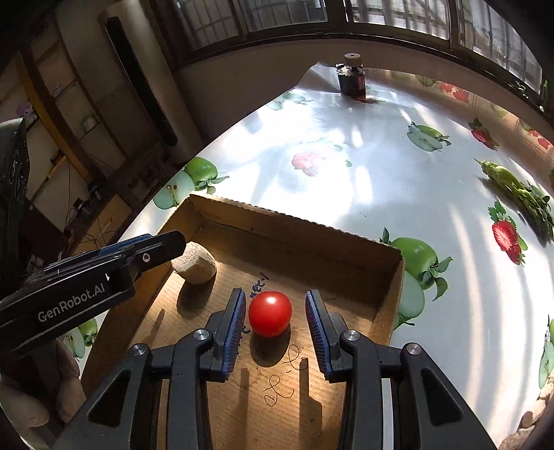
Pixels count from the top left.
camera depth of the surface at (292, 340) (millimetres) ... 140
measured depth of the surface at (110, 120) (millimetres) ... 1082
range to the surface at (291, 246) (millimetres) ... 178
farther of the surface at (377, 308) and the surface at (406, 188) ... surface at (406, 188)
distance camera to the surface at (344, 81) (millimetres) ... 324
